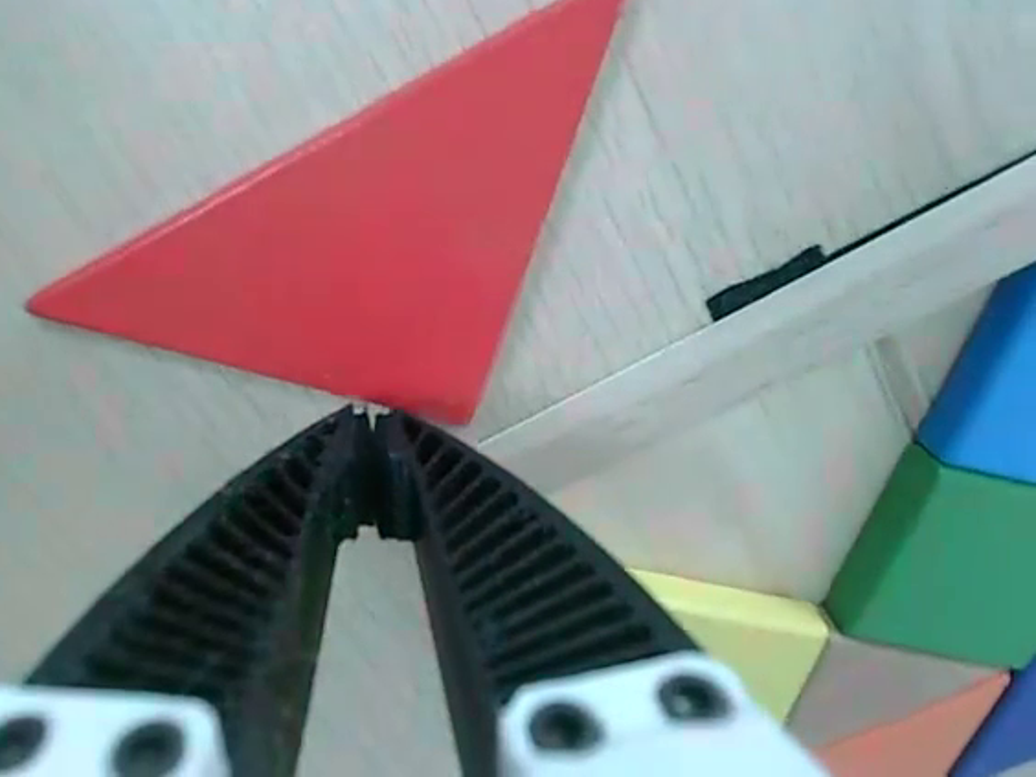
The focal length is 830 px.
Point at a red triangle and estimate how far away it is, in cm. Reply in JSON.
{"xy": [357, 254], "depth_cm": 12.8}
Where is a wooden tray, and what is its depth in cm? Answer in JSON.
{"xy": [779, 337], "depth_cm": 13.2}
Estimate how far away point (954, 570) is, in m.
0.141
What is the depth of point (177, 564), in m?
0.092
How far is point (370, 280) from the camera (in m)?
0.129
